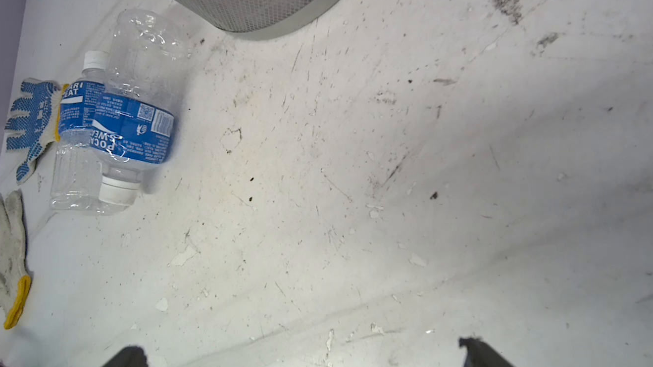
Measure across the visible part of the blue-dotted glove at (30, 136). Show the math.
True size: about 14.9 cm
Opposite edges: (26, 179), (36, 79)
Size in pixels = sqrt((36 - 26)^2 + (179 - 79)^2) = 100 px
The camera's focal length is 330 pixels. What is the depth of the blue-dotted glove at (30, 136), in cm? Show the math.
Depth = focal length * true size / size in pixels = 330 * 14.9 / 100 = 49.2 cm
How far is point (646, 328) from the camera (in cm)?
14.3
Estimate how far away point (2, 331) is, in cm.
47.5
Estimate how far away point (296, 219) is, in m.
0.243
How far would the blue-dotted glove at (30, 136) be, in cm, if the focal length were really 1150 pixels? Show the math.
Depth = focal length * true size / size in pixels = 1150 * 14.9 / 100 = 171.3 cm
